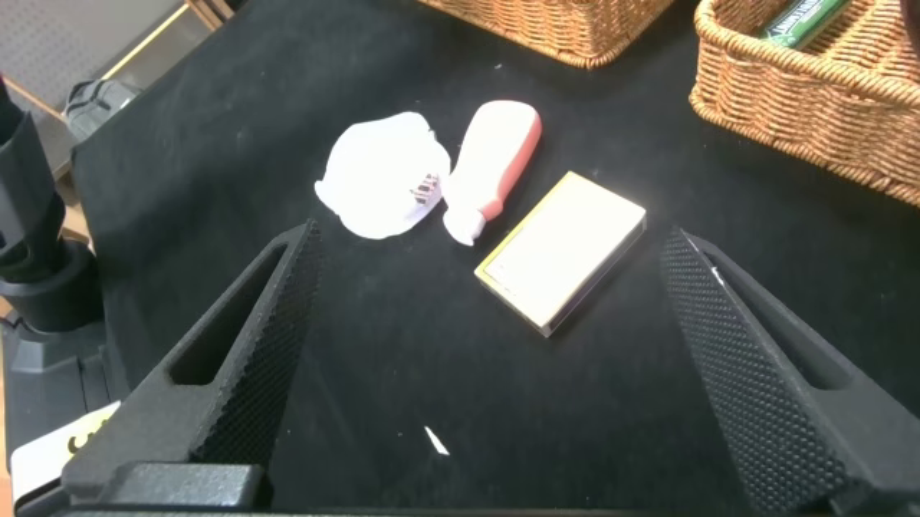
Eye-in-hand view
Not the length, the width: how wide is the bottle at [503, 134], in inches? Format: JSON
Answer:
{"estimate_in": 1.8}
